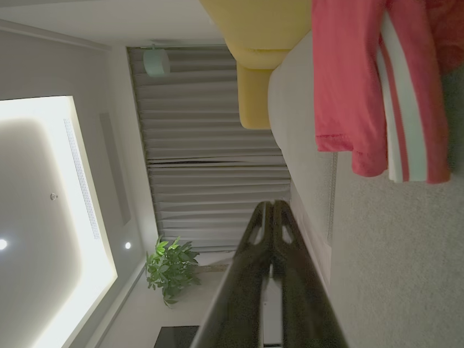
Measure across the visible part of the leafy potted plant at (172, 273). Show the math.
True size: about 73.9 cm
Edges: (171, 243), (173, 303)
Apparent size = sqrt((173 - 171)^2 + (303 - 243)^2) = 60 px
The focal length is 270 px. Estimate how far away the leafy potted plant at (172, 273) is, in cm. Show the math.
Distance = focal length * true size / apparent size = 270 * 73.9 / 60 = 332.6 cm
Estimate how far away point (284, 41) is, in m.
1.141
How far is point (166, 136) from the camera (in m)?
3.682
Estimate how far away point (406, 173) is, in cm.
15.8
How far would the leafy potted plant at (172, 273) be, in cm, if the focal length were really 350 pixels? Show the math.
Distance = focal length * true size / apparent size = 350 * 73.9 / 60 = 431.1 cm
